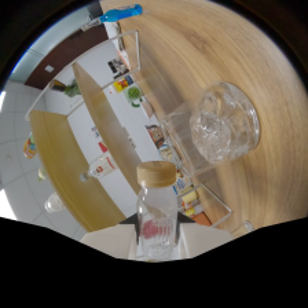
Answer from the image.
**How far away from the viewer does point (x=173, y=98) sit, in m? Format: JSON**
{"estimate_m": 0.25}

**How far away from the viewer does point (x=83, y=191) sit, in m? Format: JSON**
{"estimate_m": 0.28}

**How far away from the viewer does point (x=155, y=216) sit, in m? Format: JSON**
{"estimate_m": 0.10}

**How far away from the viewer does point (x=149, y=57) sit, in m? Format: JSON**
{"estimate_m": 0.21}

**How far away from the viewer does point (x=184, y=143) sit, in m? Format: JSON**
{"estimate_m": 0.08}

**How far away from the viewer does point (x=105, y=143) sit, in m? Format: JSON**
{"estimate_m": 0.18}

